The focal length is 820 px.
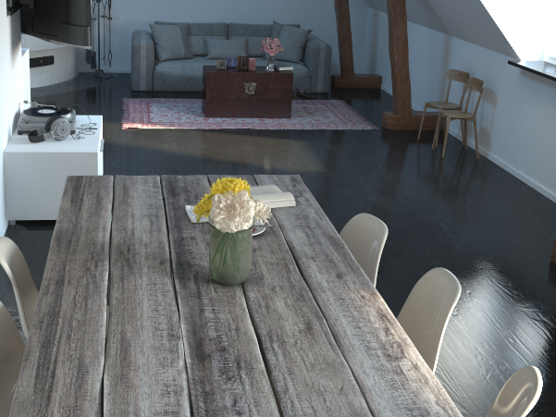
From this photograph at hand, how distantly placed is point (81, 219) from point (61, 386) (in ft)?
4.14

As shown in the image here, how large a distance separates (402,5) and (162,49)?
10.5ft

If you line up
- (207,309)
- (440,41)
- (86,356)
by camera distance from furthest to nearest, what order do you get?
1. (440,41)
2. (207,309)
3. (86,356)

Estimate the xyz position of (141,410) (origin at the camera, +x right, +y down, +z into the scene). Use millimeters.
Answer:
(-343, 503, 2058)

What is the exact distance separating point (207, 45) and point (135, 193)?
6.83 metres

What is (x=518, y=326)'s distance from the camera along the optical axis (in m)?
4.40

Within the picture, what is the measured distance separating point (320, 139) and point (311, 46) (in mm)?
2430

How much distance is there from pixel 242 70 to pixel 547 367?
17.5ft

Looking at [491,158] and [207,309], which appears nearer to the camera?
[207,309]

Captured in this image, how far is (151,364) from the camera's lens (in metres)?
2.27

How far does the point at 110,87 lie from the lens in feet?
32.5

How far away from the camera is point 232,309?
2627 mm

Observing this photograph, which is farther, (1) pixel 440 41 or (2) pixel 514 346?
(1) pixel 440 41

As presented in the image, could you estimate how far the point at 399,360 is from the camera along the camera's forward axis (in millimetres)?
2391

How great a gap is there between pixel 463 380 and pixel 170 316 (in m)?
1.81

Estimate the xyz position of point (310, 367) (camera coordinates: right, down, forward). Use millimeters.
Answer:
(88, 441, 2318)

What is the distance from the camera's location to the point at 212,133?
7.96m

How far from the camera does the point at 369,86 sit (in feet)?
34.8

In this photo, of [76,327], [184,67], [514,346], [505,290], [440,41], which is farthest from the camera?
[184,67]

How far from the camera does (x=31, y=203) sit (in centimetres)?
531

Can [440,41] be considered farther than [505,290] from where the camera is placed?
Yes

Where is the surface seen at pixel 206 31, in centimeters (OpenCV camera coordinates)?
(-90, -224, 1025)

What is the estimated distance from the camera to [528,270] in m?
5.14
